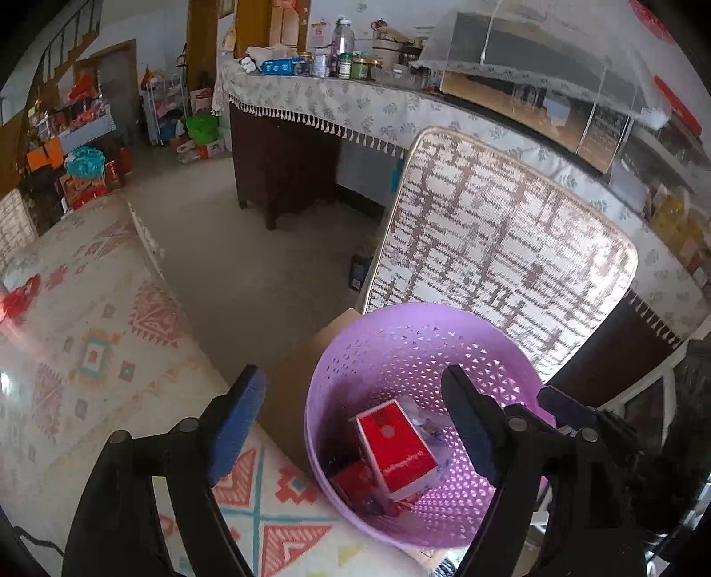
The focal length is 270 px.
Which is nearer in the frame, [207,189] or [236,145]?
[236,145]

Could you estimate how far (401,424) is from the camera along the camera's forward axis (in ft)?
0.73

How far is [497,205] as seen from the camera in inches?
13.41

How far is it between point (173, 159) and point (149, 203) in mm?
1027

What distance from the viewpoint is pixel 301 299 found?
4.056ft

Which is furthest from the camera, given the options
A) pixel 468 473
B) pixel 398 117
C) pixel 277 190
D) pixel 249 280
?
pixel 277 190

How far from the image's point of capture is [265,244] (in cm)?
145.2

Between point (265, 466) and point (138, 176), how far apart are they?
10.368ft

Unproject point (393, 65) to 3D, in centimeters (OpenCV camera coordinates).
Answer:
(14.8, -87.5, 75.7)

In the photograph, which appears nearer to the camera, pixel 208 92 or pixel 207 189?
pixel 207 189

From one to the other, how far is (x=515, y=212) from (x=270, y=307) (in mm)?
1062

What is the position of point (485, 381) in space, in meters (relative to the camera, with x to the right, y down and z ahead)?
(0.144, 0.094, 0.265)

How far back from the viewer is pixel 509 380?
23.7cm

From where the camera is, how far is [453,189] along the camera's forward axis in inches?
14.62

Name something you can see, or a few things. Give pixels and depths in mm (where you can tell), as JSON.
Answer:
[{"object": "purple perforated basket", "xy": [400, 337], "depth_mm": 276}, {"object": "cloth-covered counter", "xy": [355, 106], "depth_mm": 711}, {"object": "patterned rug", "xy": [89, 337]}]

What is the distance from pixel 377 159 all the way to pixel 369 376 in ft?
4.65

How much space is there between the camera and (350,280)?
1264 millimetres

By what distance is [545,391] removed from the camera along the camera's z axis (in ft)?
0.54
